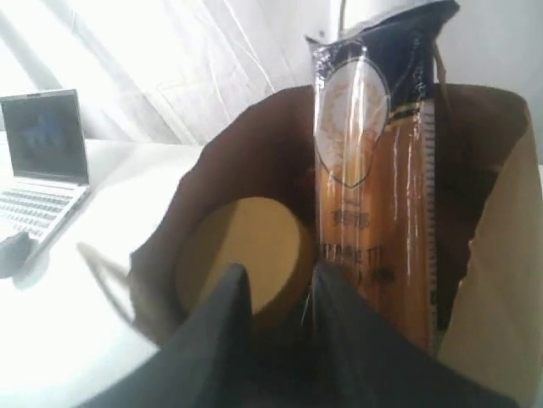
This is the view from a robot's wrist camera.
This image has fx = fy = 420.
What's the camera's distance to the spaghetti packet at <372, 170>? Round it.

0.24 meters

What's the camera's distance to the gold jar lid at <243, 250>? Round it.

0.27 meters

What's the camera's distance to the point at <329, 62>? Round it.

0.25 meters

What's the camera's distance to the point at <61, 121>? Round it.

0.84 meters

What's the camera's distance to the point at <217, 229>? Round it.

0.29 meters

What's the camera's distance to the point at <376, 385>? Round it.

0.06 meters

